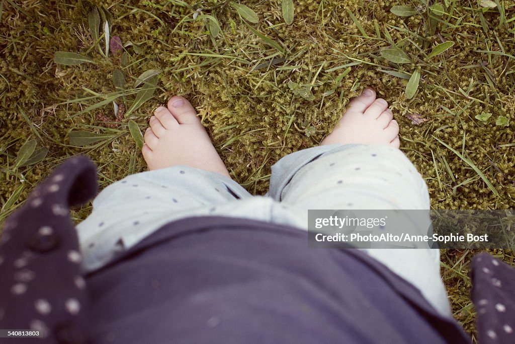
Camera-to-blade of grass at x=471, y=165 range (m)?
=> 0.440 m
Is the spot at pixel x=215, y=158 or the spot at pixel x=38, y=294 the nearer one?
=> the spot at pixel x=38, y=294
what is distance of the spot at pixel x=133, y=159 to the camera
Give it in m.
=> 0.456 m
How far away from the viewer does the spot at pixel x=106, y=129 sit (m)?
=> 0.449 m
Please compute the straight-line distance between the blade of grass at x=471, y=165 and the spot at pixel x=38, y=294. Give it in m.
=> 0.377 m
